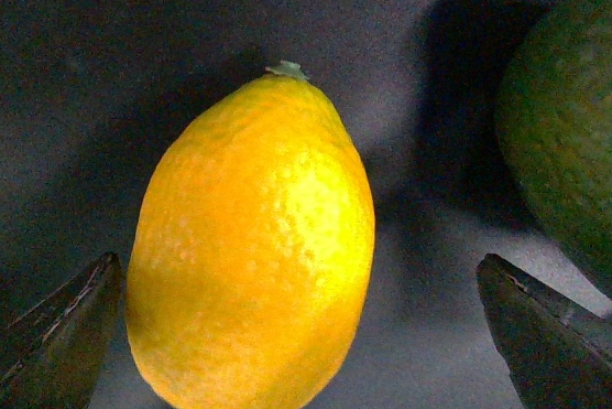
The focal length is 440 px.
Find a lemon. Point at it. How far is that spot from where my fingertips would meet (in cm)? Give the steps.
Where the fingertips would meet: pixel (294, 270), depth ≈ 10.0 cm
Lemon: pixel (251, 254), depth ≈ 8.0 cm
Ahead = object depth - fingertip depth = 8.0 - 10.0 = -2.0 cm
Right of the fingertips ≈ -0.9 cm
Down from the fingertips ≈ -0.8 cm
Distance = sqrt(ahead^2 + right^2 + down^2) = sqrt((-2.0)^2 + (-0.9)^2 + (-0.8)^2) = 2.3 cm
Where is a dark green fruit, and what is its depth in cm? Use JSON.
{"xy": [561, 144], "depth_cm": 8.3}
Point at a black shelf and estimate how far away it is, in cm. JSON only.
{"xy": [28, 56], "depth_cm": 13.6}
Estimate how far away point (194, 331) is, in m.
0.083
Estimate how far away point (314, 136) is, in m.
0.085
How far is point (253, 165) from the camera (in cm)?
8.1
